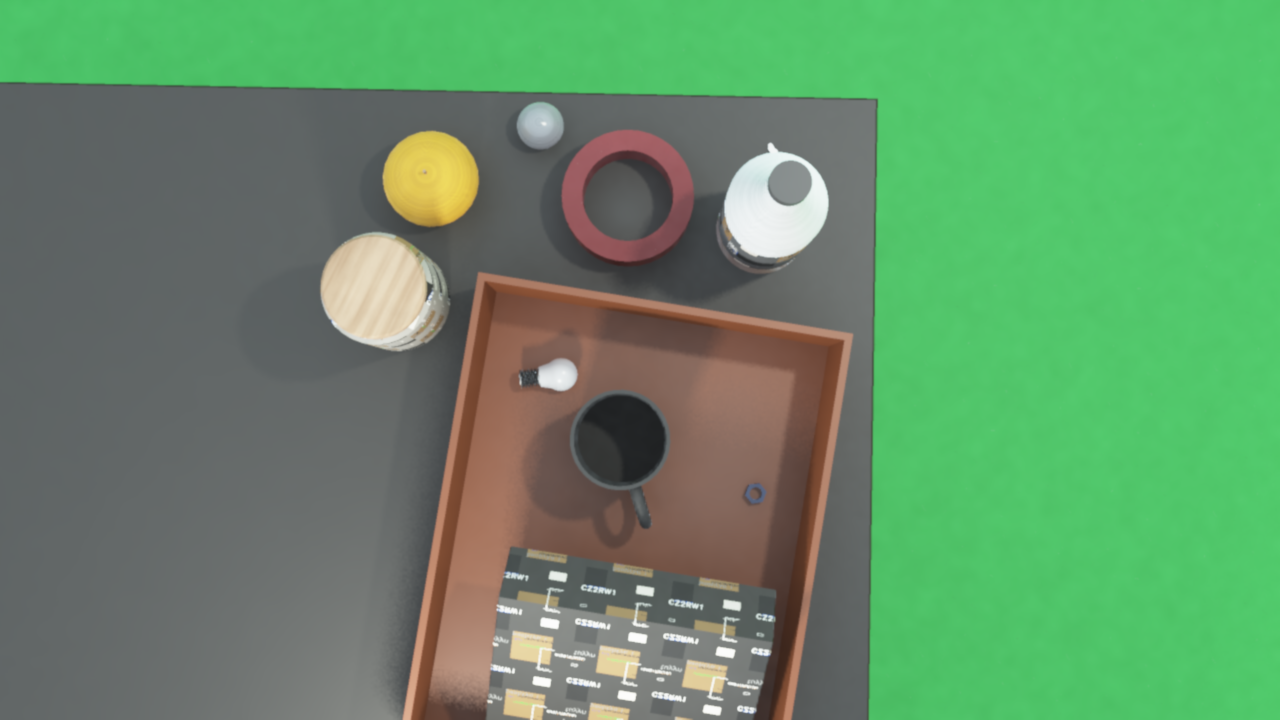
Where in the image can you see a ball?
[540, 125]

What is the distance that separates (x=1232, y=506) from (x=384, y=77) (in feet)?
3.809

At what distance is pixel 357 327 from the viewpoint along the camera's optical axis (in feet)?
4.423

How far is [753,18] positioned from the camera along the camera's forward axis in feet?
7.062

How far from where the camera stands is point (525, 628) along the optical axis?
135.7cm

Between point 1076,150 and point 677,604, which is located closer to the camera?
point 677,604

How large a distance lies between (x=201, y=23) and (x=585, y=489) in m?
0.975

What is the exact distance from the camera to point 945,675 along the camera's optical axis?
6.969ft

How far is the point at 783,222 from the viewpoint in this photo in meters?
1.276

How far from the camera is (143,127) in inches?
59.37

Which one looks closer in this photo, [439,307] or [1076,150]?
[439,307]

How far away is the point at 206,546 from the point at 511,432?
0.278 m

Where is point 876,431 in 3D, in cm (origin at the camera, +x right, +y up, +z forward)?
(28.8, -8.7, 213.5)

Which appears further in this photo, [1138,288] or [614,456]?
[1138,288]

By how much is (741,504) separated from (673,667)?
18.3 cm

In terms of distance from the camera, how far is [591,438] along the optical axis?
1.492 m

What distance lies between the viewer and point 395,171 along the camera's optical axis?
1.440m

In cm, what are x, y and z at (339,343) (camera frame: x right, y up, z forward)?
(-25.8, 1.4, 150.1)
